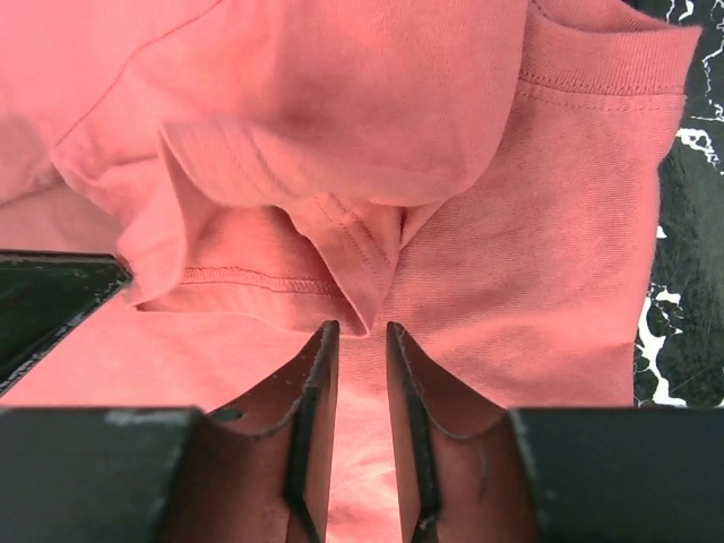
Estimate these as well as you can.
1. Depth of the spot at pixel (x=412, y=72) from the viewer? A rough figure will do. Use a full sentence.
The range from the camera to the spot at pixel (x=412, y=72) is 156 mm.
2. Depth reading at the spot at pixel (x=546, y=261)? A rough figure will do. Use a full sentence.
The spot at pixel (x=546, y=261) has a depth from the camera of 163 mm.
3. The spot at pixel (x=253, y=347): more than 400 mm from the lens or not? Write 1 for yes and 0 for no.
0
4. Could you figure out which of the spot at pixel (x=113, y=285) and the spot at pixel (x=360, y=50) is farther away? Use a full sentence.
In terms of distance to the camera, between the spot at pixel (x=113, y=285) and the spot at pixel (x=360, y=50) the larger belongs to the spot at pixel (x=113, y=285).
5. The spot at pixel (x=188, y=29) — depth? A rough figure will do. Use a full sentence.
The range from the camera to the spot at pixel (x=188, y=29) is 175 mm.
